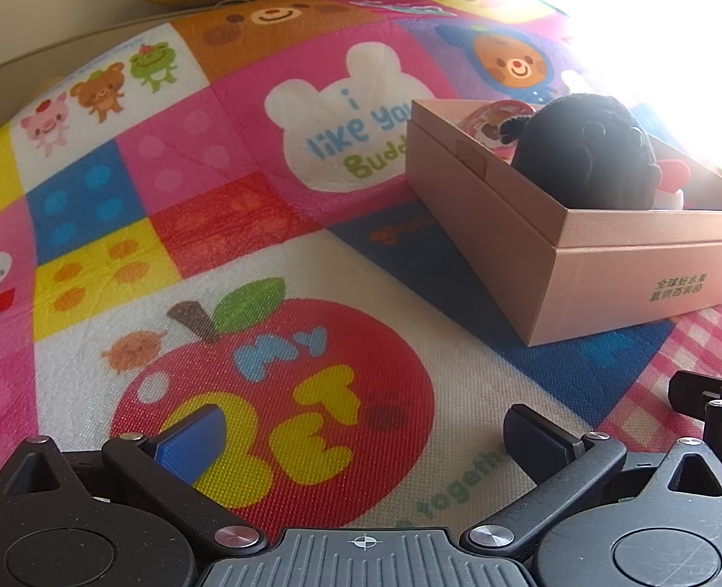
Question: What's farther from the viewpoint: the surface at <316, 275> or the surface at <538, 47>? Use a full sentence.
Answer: Seen from the camera, of the surface at <316, 275> and the surface at <538, 47> the further one is the surface at <538, 47>.

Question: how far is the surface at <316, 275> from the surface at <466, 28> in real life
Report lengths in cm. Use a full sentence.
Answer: In the real scene, the surface at <466, 28> and the surface at <316, 275> are separated by 34.8 centimeters, point to point.

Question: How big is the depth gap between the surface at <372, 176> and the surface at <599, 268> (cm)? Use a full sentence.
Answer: Along the optical axis, the surface at <372, 176> is offset behind the surface at <599, 268> by 16.7 centimeters.

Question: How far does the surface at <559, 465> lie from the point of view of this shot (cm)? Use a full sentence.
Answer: The camera sees the surface at <559, 465> at a depth of 9.7 centimeters.

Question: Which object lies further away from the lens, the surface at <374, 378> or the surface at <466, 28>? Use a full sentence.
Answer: Between the surface at <374, 378> and the surface at <466, 28>, the greater distance from the camera belongs to the surface at <466, 28>.

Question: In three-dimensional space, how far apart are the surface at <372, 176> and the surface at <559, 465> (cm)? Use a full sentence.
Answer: Measured in 3D, the distance from the surface at <372, 176> to the surface at <559, 465> is 27.8 centimeters.

